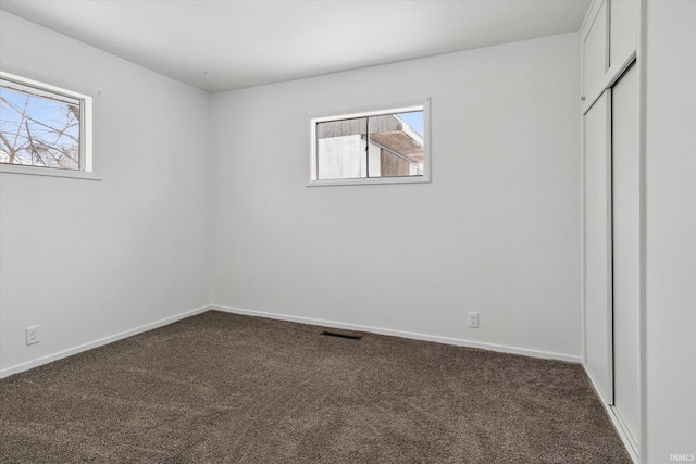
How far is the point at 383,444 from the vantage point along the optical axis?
196 cm

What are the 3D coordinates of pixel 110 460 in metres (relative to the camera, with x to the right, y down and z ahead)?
(-1.14, 1.09, 1.83)

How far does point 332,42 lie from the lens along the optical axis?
3.28 m

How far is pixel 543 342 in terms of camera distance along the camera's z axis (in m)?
3.20

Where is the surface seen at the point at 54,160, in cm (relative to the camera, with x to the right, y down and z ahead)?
(-244, -60, 319)

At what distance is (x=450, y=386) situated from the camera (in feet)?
8.68

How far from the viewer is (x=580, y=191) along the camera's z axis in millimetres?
3035

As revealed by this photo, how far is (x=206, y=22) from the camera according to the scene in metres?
2.93

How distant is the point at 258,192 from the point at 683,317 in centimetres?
389

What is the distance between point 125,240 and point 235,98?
204cm

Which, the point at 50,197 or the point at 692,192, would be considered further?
the point at 50,197

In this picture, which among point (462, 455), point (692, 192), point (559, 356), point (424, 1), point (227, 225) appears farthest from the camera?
point (227, 225)

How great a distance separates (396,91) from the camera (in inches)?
146

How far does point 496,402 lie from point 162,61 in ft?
13.3

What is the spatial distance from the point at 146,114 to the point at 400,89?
8.43 ft

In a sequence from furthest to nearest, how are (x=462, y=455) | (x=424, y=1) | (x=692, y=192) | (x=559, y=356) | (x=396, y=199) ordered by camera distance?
1. (x=396, y=199)
2. (x=559, y=356)
3. (x=424, y=1)
4. (x=462, y=455)
5. (x=692, y=192)

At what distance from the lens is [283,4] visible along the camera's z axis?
2688 millimetres

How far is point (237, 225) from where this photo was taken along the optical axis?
179 inches

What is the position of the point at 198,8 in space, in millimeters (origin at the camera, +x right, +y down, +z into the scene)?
(-1066, -1597, 2723)

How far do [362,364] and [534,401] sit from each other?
1239 millimetres

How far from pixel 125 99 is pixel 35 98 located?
0.74 m

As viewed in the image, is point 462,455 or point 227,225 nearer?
point 462,455

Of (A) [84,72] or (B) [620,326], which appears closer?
(B) [620,326]
